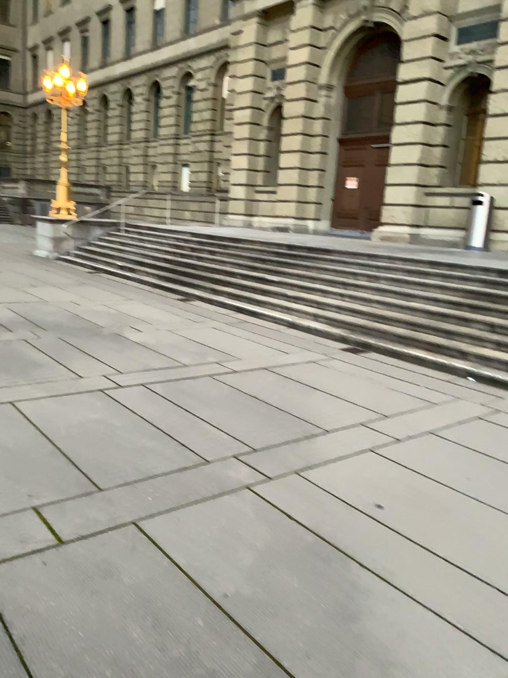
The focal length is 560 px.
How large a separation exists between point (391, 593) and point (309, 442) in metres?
1.73

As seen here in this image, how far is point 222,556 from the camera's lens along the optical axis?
2664 millimetres

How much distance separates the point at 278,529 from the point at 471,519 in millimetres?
1175

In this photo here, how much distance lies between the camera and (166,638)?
2.11 metres

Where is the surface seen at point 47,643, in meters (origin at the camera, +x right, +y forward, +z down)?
(-0.74, 2.03, 1.13)

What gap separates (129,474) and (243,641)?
1502 mm

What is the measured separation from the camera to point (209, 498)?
321 cm

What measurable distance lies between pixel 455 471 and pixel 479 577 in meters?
1.26

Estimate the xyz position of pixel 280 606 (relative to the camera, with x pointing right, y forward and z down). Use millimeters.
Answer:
(115, 2348, 1148)

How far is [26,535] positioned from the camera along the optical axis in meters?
2.70

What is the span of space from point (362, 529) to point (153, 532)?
1.11m

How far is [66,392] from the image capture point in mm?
4754

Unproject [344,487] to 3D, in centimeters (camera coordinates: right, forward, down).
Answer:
(57, 350, 97)

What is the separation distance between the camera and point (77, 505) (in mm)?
3002

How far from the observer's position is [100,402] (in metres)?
4.61

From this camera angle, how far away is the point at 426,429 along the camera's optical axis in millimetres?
4691

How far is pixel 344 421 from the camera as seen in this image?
4.72 meters
